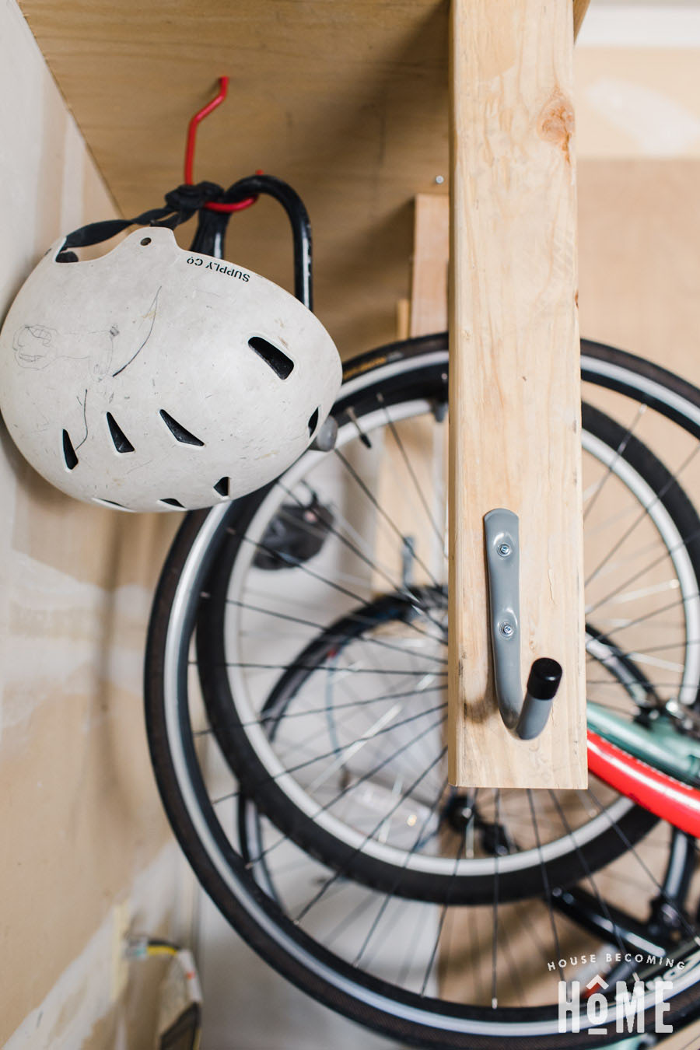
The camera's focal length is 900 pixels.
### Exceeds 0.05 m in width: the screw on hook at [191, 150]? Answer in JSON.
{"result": true}

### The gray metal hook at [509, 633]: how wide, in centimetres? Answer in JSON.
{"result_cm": 4.7}

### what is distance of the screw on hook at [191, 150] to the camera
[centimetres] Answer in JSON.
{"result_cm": 77.5}

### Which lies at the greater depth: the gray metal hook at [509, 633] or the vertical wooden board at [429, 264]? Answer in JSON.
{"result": "vertical wooden board"}

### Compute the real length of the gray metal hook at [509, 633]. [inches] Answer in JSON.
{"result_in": 6.3}

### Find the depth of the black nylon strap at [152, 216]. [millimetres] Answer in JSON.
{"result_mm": 698}

